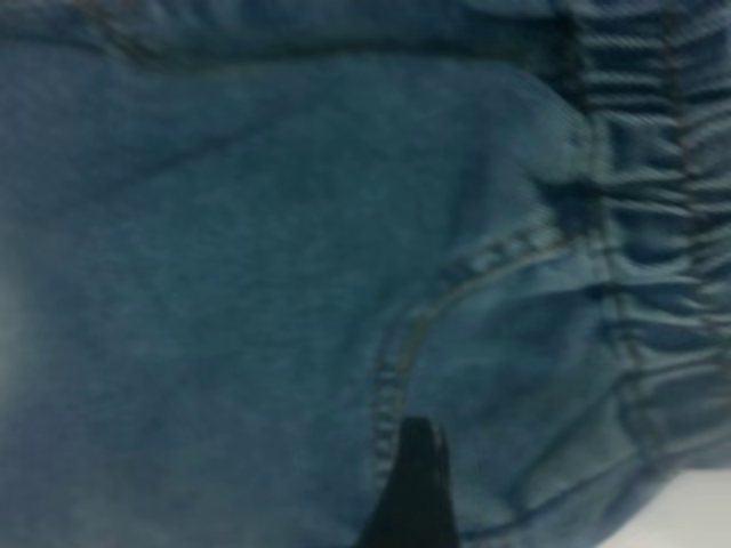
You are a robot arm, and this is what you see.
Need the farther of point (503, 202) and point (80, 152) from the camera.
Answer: point (80, 152)
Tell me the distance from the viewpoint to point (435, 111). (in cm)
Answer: 19.0 cm
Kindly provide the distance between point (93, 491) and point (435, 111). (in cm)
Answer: 17.3 cm
